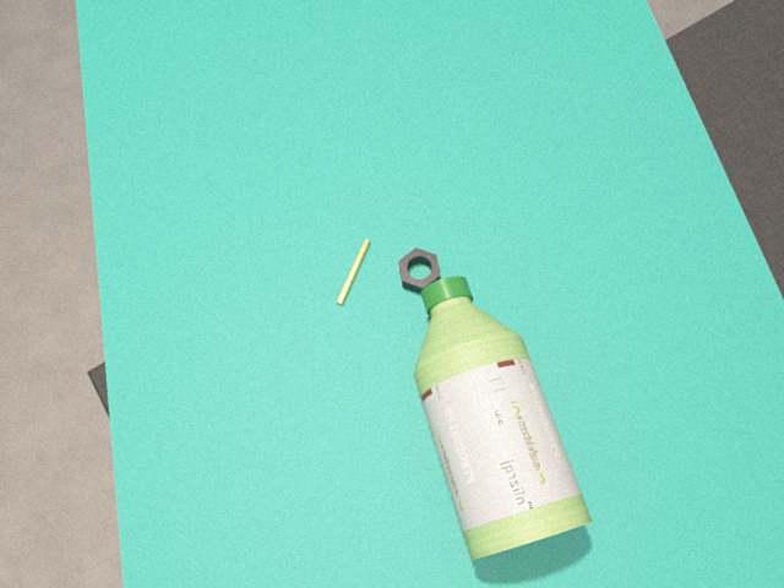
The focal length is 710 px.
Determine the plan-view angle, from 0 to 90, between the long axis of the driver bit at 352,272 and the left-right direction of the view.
68°
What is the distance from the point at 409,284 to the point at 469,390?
10.6 centimeters
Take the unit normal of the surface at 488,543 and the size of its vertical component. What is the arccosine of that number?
48°
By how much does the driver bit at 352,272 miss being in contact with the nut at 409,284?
2.5 centimeters
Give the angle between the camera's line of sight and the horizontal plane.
69°
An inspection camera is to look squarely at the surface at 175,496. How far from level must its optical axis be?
90°
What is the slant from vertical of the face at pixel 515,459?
89°
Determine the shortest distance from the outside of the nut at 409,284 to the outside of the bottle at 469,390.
1.3 centimeters
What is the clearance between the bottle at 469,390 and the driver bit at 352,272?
5.7 centimeters
